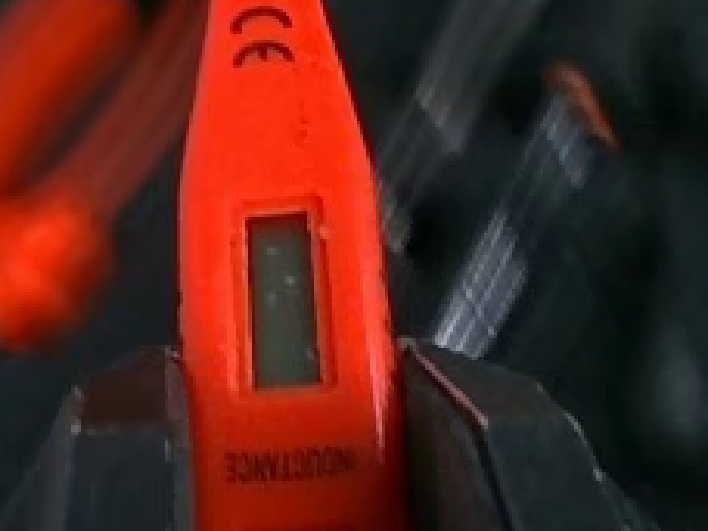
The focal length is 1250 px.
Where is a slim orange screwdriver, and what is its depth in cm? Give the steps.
Location: (284, 355)
Endpoints: (181, 347), (392, 339)
Apparent span = sqrt((392 - 181)^2 + (347 - 339)^2) = 211 px
Actual span ≈ 1.5 cm
Distance from the camera = focal length * actual span / apparent span = 1250 * 1.5 / 211 = 8.9 cm
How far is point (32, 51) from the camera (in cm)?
25.8
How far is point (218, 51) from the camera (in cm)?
10.8
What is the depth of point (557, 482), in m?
0.072
